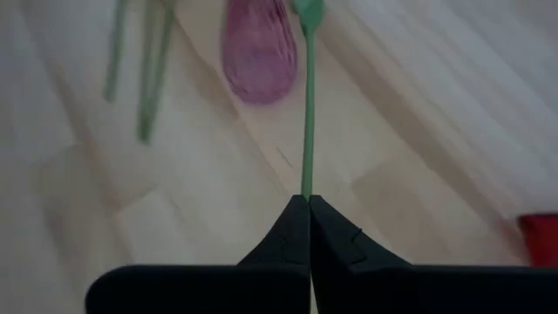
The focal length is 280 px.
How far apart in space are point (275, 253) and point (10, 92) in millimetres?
344

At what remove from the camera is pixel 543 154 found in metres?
0.247

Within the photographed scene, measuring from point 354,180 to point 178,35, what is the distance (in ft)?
0.748

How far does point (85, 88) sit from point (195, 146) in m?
0.128

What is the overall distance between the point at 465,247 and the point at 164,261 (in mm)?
239

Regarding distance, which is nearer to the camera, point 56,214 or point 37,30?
point 56,214

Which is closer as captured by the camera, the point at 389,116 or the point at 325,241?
the point at 325,241

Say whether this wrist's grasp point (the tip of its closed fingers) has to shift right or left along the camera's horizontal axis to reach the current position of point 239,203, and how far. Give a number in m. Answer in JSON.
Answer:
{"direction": "left", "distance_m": 0.046}

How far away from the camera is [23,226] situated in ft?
0.759

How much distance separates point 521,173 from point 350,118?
15.4 centimetres

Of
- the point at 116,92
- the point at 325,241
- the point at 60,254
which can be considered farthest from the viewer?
the point at 116,92

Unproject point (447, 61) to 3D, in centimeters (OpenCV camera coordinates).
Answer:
(16.4, -9.6, 27.8)

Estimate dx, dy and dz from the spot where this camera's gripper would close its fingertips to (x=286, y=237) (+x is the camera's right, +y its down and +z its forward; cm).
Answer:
(-0.9, 0.1, -3.9)

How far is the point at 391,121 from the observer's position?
258 millimetres

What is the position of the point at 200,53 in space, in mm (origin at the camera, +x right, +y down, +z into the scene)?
(-81, -105, 283)

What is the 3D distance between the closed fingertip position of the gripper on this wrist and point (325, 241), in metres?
0.036

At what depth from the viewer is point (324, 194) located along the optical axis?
0.238m

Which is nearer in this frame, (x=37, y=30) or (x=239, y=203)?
(x=239, y=203)

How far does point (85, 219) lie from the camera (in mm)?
233

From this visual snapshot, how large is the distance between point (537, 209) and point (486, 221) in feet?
0.149

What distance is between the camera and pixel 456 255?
0.728ft

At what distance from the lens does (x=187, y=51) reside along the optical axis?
11.18 inches

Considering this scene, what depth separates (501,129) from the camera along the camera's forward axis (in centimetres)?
25.5

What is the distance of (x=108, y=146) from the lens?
0.252 meters

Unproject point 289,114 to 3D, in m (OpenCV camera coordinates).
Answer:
(0.008, -0.040, 0.261)

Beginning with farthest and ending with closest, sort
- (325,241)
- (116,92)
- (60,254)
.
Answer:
(116,92) → (60,254) → (325,241)

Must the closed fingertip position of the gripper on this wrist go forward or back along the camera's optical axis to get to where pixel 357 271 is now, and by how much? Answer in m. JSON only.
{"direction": "back", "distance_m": 0.054}
